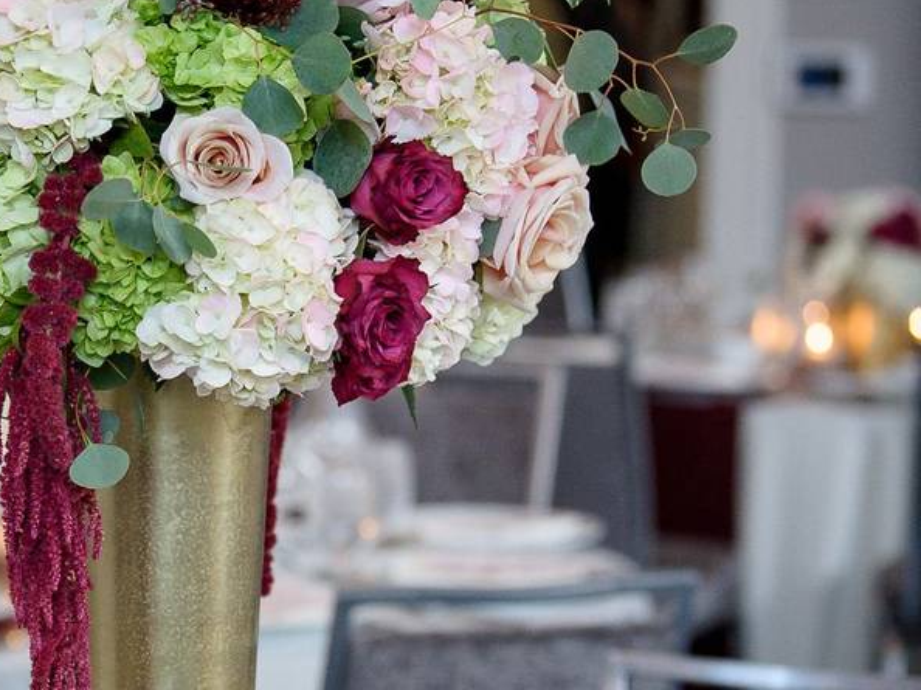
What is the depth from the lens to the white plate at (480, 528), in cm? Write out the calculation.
Opposite edges: (383, 526), (604, 529)
True size across the view ≈ 23.5 cm
Size in pixels = sqrt((604 - 383)^2 + (529 - 526)^2) = 221 px
Focal length ≈ 4020 px
Depth = focal length * true size / size in pixels = 4020 * 23.5 / 221 = 427.5 cm
